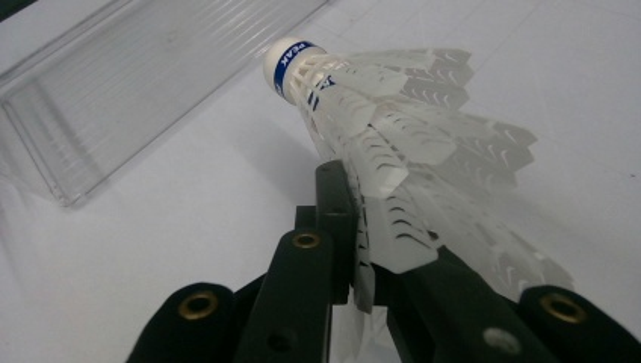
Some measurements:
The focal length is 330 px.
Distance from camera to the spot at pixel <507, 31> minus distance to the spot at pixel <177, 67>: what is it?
-3.8 cm.

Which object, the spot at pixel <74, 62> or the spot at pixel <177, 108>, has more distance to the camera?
The spot at pixel <74, 62>.

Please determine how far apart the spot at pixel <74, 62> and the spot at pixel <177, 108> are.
12.4 cm.

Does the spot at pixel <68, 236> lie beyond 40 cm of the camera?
No.

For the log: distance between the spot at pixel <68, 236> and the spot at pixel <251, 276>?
11.6 cm.

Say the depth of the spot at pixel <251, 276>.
15.7 cm.

